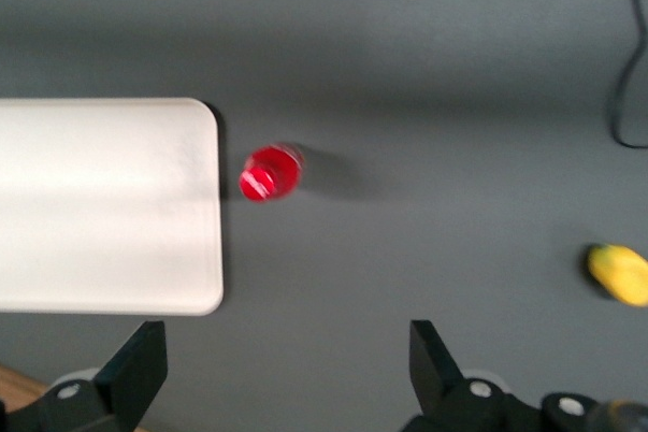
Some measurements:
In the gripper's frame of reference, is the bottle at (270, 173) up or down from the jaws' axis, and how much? The gripper should go 4.2 cm up.
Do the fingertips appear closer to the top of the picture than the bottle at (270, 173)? No.
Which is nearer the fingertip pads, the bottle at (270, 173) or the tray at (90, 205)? The bottle — that one's closer.
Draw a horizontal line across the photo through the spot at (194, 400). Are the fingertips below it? No.
